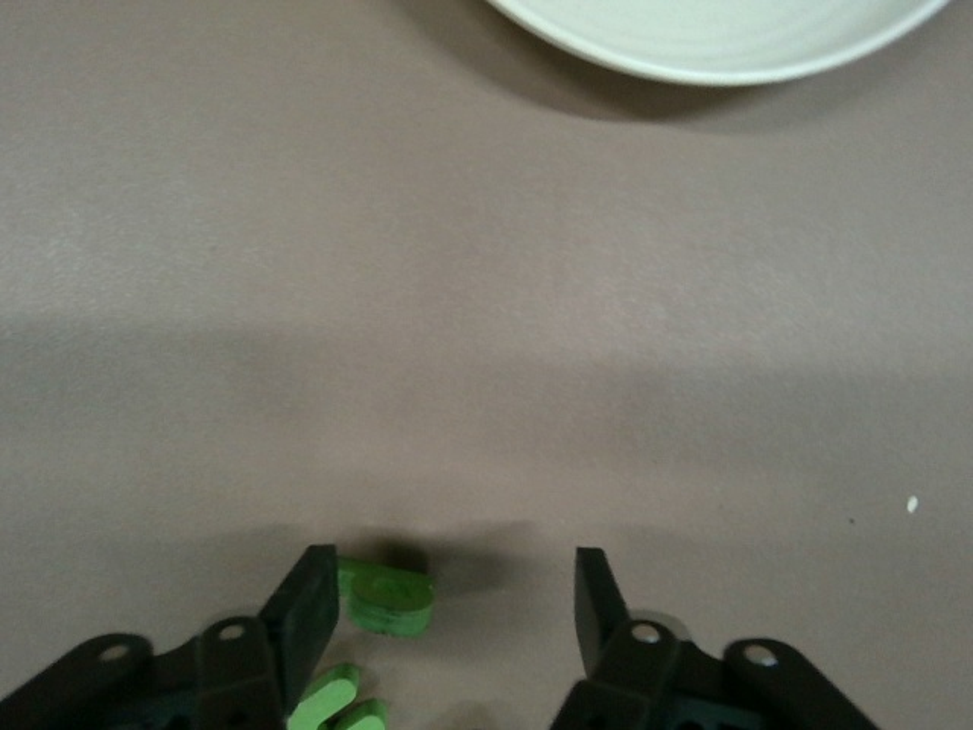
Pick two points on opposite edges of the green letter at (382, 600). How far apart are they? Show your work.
Real size ≈ 1.9 cm
Edge pixels: (376, 631), (389, 567)
Size in pixels = √((389 - 376)² + (631 - 567)²) = 65 px
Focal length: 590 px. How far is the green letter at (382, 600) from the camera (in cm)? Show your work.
Depth = focal length × real size / size in pixels = 590 × 1.9 / 65 = 17.2 cm
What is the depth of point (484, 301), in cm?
17.4
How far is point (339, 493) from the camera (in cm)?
17.3
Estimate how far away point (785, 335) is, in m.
0.185
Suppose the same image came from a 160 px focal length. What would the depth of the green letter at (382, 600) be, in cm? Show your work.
Depth = focal length × real size / size in pixels = 160 × 1.9 / 65 = 4.7 cm
